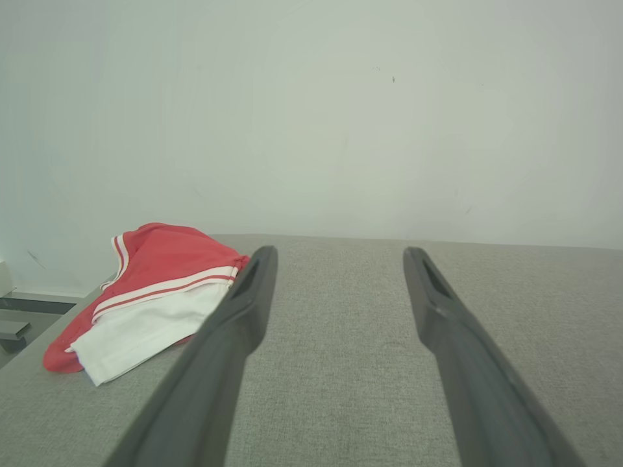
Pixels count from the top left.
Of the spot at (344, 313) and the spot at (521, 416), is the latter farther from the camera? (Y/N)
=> N
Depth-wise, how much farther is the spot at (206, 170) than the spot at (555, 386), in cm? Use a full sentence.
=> Measured from the camera, the spot at (206, 170) sits behind the spot at (555, 386) by 44.0 cm.
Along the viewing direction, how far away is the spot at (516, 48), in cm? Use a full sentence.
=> The spot at (516, 48) appears at a camera distance of 53.6 cm.
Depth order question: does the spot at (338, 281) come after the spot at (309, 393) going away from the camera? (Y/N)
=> Y
